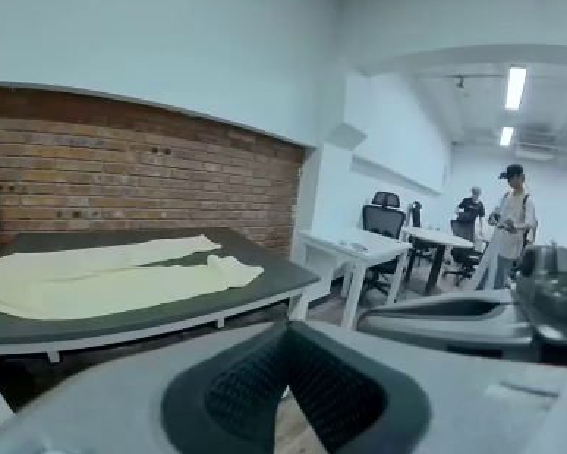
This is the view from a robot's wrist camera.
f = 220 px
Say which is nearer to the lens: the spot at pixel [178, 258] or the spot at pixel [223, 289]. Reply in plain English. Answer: Measured from the camera, the closer of the spot at pixel [178, 258] and the spot at pixel [223, 289] is the spot at pixel [223, 289].
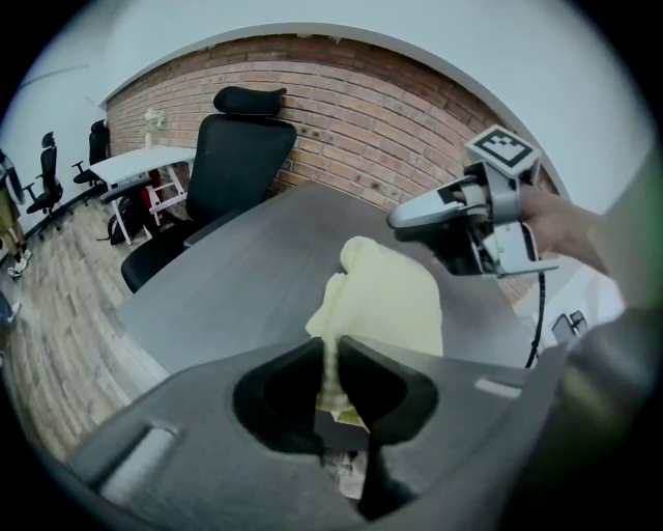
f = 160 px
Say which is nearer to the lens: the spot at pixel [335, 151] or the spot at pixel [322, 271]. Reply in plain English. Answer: Measured from the camera, the closer of the spot at pixel [335, 151] and the spot at pixel [322, 271] is the spot at pixel [322, 271].
